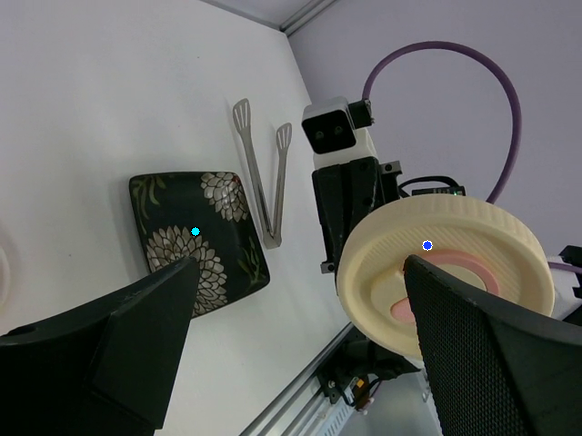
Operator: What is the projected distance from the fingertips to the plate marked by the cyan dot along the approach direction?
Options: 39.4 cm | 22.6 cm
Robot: 22.6 cm
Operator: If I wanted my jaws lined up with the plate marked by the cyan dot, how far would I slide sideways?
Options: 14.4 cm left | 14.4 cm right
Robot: 14.4 cm left
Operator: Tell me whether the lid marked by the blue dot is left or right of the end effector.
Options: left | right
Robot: right
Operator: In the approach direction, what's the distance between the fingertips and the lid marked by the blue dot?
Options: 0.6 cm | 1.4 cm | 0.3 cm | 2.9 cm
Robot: 2.9 cm
